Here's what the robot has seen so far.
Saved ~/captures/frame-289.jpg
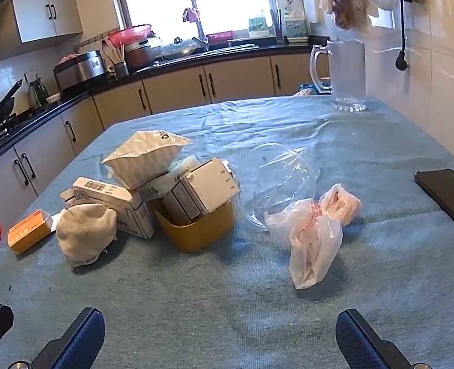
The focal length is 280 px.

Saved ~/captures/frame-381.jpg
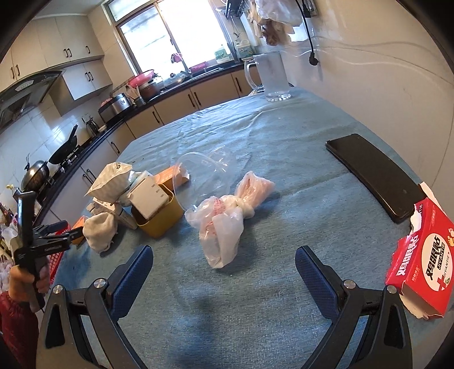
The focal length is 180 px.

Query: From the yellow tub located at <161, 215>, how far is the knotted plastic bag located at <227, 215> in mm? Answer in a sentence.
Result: It's about 104 mm.
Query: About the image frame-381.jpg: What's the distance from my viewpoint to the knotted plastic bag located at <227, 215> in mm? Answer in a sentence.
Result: The camera is 142 mm from the knotted plastic bag located at <227, 215>.
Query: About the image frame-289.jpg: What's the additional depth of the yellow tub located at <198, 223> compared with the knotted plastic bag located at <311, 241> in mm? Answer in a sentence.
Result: It's 55 mm deeper.
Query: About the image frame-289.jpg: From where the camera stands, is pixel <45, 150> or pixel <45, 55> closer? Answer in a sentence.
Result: Pixel <45, 150> is in front.
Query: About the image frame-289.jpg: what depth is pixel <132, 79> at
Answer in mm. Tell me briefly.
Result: Close to 1525 mm.
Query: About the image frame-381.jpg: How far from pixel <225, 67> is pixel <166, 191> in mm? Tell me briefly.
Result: Looks like 1560 mm.
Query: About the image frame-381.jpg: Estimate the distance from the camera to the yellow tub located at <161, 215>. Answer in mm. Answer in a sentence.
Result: It's 207 mm away.
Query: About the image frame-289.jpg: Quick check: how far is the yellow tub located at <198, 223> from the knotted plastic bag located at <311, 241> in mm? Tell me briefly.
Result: Roughly 99 mm in a straight line.
